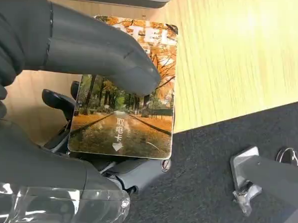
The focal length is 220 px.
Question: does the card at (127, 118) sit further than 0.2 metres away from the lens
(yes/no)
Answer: No.

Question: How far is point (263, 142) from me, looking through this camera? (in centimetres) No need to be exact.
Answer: Its depth is about 158 centimetres.

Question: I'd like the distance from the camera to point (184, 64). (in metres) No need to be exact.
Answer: Roughly 0.22 metres.

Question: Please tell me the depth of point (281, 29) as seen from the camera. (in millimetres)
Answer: Roughly 344 millimetres from the viewpoint.

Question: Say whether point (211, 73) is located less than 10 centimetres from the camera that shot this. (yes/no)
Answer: No.

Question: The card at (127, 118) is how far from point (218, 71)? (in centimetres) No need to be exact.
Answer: 17 centimetres or so.

